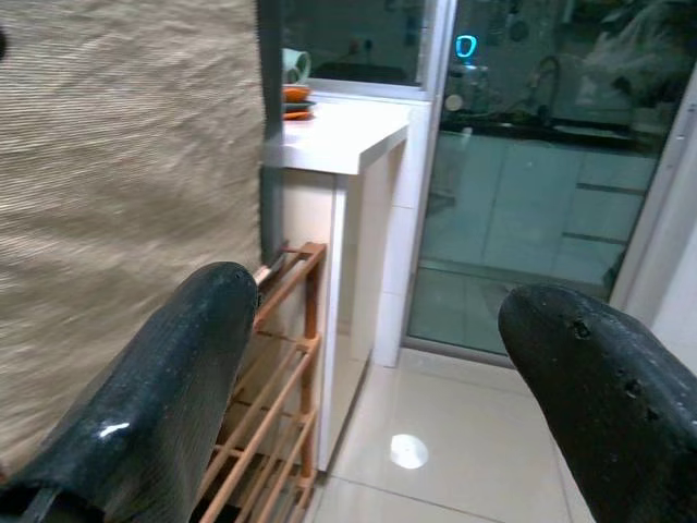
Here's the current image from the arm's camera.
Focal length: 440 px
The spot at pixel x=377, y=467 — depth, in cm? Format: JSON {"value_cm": 97.2}
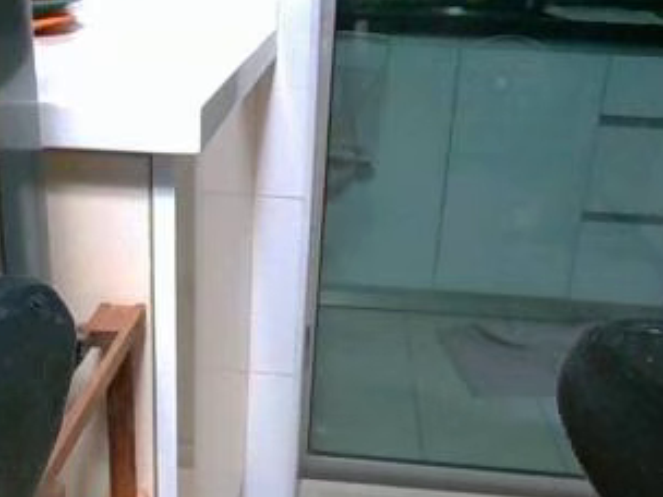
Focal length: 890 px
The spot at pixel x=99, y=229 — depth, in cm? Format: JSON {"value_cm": 63.6}
